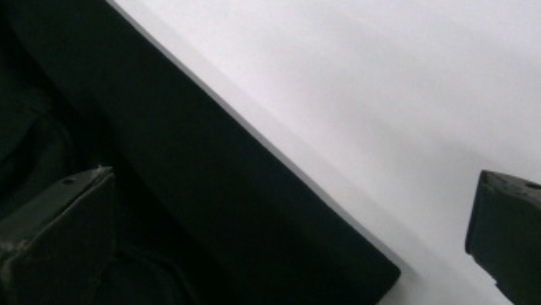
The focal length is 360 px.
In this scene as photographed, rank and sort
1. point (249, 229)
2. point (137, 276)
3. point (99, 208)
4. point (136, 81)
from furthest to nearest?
1. point (136, 81)
2. point (249, 229)
3. point (137, 276)
4. point (99, 208)

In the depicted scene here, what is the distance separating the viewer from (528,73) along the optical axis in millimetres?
138

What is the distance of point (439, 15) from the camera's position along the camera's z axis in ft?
0.504

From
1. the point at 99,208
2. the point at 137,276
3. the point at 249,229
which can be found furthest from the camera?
the point at 249,229

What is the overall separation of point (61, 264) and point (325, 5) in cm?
15.1

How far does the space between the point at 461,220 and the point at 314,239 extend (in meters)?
0.050

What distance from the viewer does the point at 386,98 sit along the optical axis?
5.72 inches

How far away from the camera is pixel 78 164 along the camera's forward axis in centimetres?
13.7

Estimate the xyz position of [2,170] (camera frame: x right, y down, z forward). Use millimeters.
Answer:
(-103, 7, 132)

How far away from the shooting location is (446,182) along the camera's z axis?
130 millimetres

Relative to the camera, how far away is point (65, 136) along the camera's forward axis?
13.8 centimetres

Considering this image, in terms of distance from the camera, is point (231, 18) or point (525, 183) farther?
point (231, 18)

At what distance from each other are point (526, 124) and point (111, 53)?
7.33 inches

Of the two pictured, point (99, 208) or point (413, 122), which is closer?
point (99, 208)

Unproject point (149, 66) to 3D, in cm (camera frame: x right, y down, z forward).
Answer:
(-6.0, -4.2, 17.3)

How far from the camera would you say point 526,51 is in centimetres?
14.1

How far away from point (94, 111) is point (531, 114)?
0.601ft

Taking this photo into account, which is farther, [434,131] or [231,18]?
[231,18]

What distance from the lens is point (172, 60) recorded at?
6.88 inches

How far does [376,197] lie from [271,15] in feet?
0.323

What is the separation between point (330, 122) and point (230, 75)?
5.2cm

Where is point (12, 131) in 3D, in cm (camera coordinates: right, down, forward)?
(-10.2, -0.8, 13.6)

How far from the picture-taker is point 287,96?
0.155 meters
